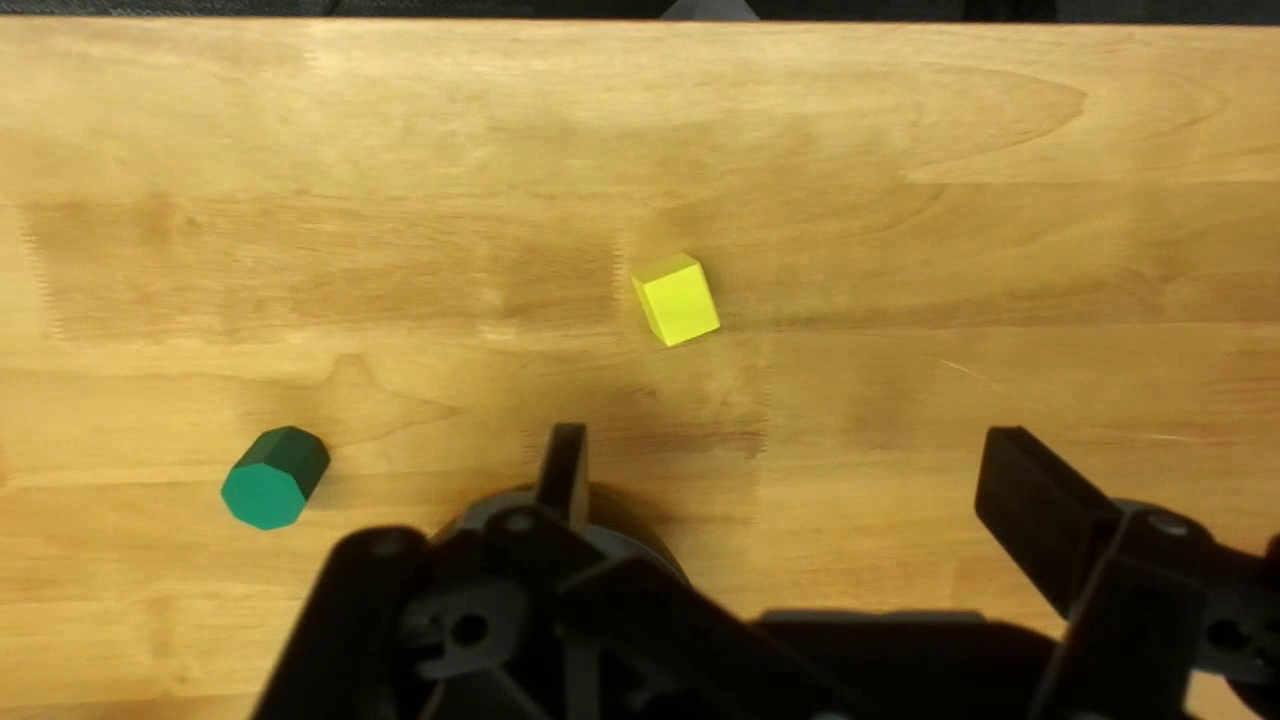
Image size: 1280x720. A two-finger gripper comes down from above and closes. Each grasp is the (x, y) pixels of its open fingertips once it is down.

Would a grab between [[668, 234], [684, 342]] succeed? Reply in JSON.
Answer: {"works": true}

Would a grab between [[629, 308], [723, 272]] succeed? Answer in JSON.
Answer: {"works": true}

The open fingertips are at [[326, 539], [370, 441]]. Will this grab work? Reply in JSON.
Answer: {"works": false, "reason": "slips"}

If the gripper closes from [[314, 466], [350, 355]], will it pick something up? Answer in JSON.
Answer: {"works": false, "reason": "finger_hits_object"}

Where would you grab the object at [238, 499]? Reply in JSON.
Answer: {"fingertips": [[232, 435], [336, 494]]}

